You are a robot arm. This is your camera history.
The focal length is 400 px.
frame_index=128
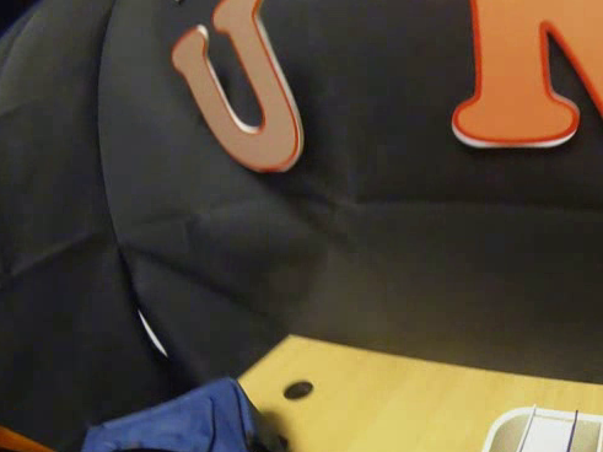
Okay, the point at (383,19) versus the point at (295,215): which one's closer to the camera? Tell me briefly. That's the point at (383,19).
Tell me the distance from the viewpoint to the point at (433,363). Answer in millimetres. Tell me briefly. It's roughly 594 mm from the lens.
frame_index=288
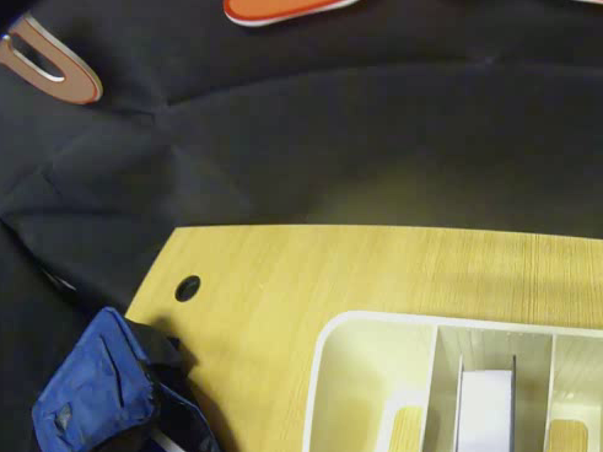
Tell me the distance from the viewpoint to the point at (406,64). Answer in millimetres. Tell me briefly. Roughly 305 mm from the viewpoint.
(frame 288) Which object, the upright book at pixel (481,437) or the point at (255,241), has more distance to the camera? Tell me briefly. The point at (255,241), by depth.
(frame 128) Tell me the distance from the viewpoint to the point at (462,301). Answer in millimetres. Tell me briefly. The depth is 486 mm.
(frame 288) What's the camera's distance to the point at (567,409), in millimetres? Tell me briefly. It's roughly 289 mm from the lens.
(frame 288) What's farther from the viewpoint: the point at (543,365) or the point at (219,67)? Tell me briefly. Farther: the point at (219,67)
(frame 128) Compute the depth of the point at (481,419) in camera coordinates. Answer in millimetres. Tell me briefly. The camera is 432 mm from the point at (481,419).
